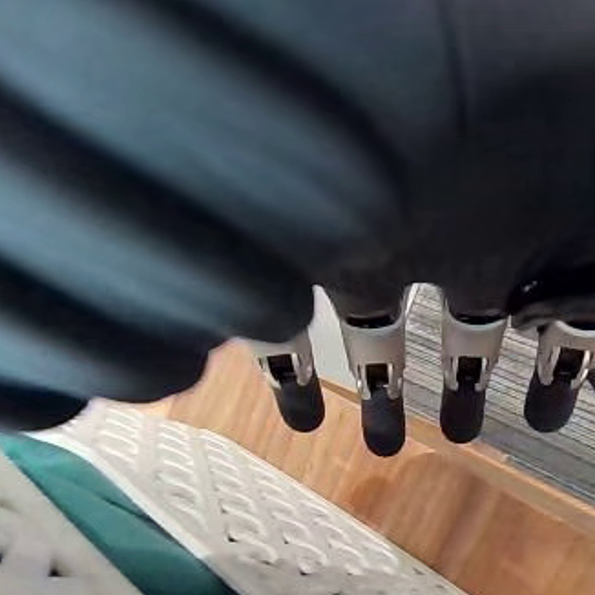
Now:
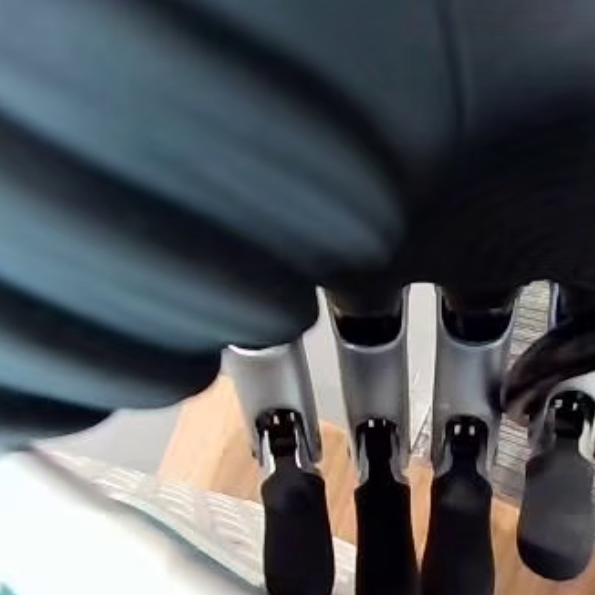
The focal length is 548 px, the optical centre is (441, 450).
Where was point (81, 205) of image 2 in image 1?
on the gripper
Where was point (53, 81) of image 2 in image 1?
on the gripper
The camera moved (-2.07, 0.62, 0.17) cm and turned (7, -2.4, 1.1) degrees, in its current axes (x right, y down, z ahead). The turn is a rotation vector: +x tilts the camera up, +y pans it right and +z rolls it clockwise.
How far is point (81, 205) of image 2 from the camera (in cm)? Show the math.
Match in image 1: it moves with the camera, so can't triangulate
Depth ~ 4.0 cm
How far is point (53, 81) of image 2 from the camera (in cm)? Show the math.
Match in image 1: it moves with the camera, so can't triangulate
Depth ~ 3.5 cm
